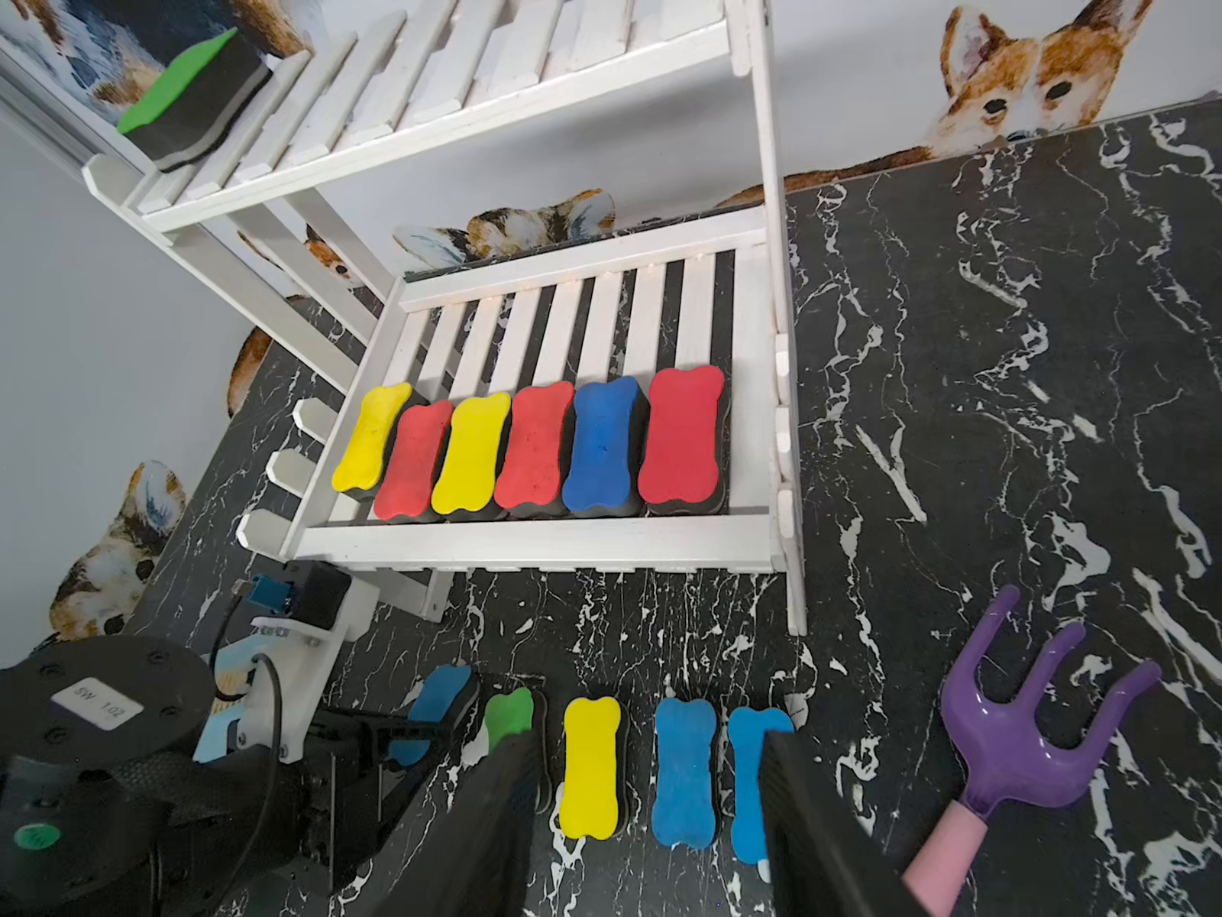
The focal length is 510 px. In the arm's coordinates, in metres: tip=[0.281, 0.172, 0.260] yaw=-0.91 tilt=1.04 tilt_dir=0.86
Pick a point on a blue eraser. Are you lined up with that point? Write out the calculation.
Blue eraser: at (683, 819)
Spot straight below the gripper: (788, 787)
Error right in the picture ≈ -0.056 m
Error up in the picture ≈ -0.016 m
Picture right, in the arm's axes = (cos(yaw), sin(yaw)) = (cos(-0.91), sin(-0.91)) = (0.614, -0.790)
Picture up, in the arm's axes = (-sin(yaw), cos(yaw)) = (0.790, 0.614)
Move = error right × picture right + error up × picture up = -0.056 × (0.614, -0.790) + (-0.016) × (0.790, 0.614) = (-0.047, 0.034) m
Goal = tip + move = (0.281, 0.172) + (-0.047, 0.034) = (0.234, 0.206) m
Length of the move = √((-0.047)² + 0.034²) = 0.058 m
Lined up (within 0.02 m)? 0.058 ≥ 0.02, so no
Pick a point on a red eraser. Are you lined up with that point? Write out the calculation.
Red eraser: at (404, 501)
Spot straight below the gripper: (788, 787)
Error right in the picture ≈ -0.176 m
Error up in the picture ≈ 0.123 m
Picture right, in the arm's axes = (cos(yaw), sin(yaw)) = (cos(-0.91), sin(-0.91)) = (0.614, -0.790)
Picture up, in the arm's axes = (-sin(yaw), cos(yaw)) = (0.790, 0.614)
Move = error right × picture right + error up × picture up = -0.176 × (0.614, -0.790) + 0.123 × (0.790, 0.614) = (-0.011, 0.215) m
Goal = tip + move = (0.281, 0.172) + (-0.011, 0.215) = (0.270, 0.387) m
Length of the move = √((-0.011)² + 0.215²) = 0.215 m
Lined up (within 0.02 m)? 0.215 ≥ 0.02, so no
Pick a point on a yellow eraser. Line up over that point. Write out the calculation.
Yellow eraser: at (592, 717)
Spot straight below the gripper: (788, 787)
Error right in the picture ≈ -0.117 m
Error up in the picture ≈ 0.035 m
Picture right, in the arm's axes = (cos(yaw), sin(yaw)) = (cos(-0.91), sin(-0.91)) = (0.614, -0.790)
Picture up, in the arm's axes = (-sin(yaw), cos(yaw)) = (0.790, 0.614)
Move = error right × picture right + error up × picture up = -0.117 × (0.614, -0.790) + 0.035 × (0.790, 0.614) = (-0.044, 0.114) m
Goal = tip + move = (0.281, 0.172) + (-0.044, 0.114) = (0.237, 0.286) m
Length of the move = √((-0.044)² + 0.114²) = 0.122 m
Lined up to begin with (within 0.02 m)? 0.122 ≥ 0.02, so no
